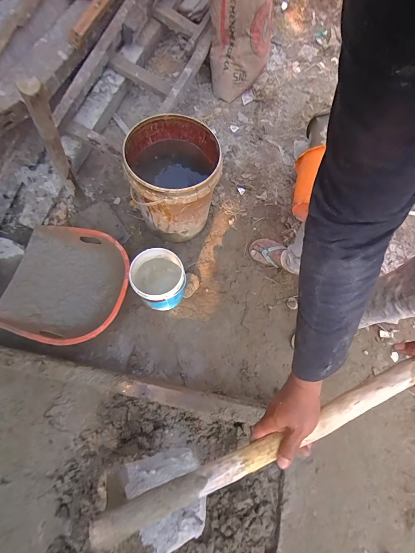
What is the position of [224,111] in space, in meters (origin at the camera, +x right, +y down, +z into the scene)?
(0.083, -0.826, 1.374)

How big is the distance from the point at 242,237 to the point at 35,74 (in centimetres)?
101.6

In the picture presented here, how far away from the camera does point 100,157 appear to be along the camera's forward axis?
120.8 centimetres

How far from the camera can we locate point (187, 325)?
1028mm

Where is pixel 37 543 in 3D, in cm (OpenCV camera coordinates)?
(-51.8, 81.2, 83.4)

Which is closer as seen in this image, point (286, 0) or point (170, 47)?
point (170, 47)

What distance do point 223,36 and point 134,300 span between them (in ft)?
3.951

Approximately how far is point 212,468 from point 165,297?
52.9 centimetres

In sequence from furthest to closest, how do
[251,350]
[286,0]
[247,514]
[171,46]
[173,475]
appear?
1. [286,0]
2. [171,46]
3. [251,350]
4. [247,514]
5. [173,475]

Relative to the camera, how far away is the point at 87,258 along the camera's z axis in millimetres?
1066

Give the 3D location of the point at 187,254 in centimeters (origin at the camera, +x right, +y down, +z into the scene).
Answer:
(-8.1, -8.9, 112.7)

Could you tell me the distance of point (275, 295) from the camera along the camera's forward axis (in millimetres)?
1098

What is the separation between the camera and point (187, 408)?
0.822 m

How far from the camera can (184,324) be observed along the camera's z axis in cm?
102.9

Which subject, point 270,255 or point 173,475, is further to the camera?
point 270,255

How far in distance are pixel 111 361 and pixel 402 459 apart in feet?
3.417

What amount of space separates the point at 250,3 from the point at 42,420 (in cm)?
172.6

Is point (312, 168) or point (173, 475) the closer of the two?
point (173, 475)

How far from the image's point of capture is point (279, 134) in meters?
1.340

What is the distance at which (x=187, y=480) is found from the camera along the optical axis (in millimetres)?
445

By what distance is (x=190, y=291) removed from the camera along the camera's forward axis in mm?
1070

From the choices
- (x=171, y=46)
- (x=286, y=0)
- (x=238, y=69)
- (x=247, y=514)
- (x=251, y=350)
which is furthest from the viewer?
(x=286, y=0)

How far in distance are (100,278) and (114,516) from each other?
2.519ft
